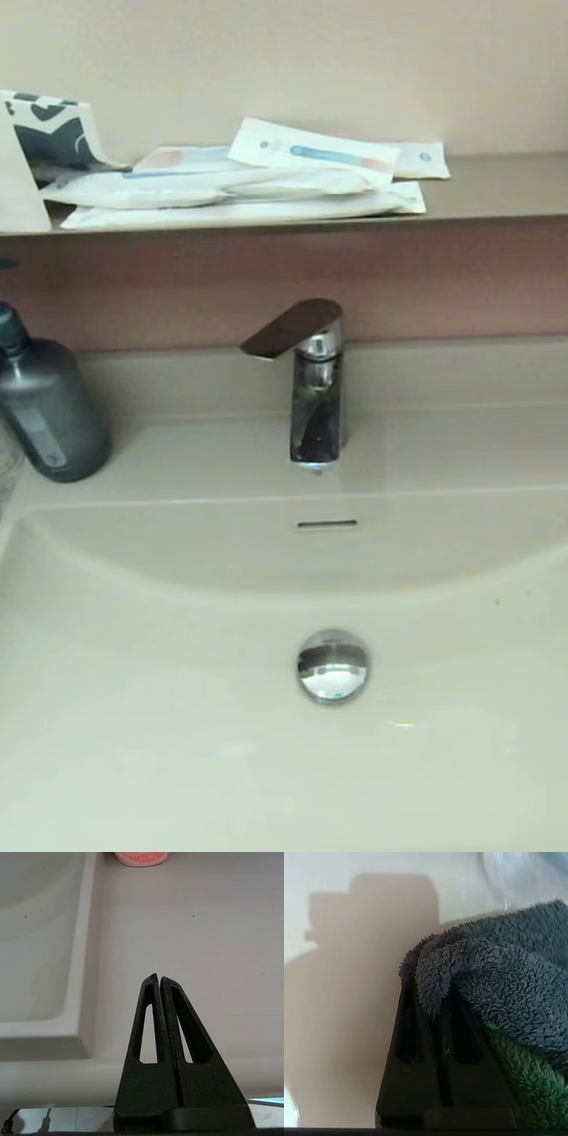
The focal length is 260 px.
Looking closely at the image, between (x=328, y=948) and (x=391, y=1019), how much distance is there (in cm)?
5.1

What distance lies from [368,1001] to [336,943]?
0.036m

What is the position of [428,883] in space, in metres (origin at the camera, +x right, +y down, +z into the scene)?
(0.001, -0.066, 0.153)

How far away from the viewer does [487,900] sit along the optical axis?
0.159m

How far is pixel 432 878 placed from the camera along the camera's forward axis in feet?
0.504

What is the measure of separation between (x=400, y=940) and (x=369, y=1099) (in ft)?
0.291

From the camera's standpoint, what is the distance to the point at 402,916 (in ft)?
0.479

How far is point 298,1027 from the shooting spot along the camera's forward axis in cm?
12.7

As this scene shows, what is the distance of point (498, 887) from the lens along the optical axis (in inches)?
6.48

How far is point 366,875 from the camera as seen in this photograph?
0.476 feet

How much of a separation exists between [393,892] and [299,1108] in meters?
0.128

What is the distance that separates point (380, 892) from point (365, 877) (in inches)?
0.49

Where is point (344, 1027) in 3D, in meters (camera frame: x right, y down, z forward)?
(-0.043, 0.018, 0.132)

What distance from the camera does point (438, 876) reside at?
15.4cm

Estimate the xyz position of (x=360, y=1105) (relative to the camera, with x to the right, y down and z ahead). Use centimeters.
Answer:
(-3.5, 5.9, 13.0)

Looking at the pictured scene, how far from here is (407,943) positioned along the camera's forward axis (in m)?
0.144

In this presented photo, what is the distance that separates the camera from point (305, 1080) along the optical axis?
12.6cm

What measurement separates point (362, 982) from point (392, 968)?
0.018m
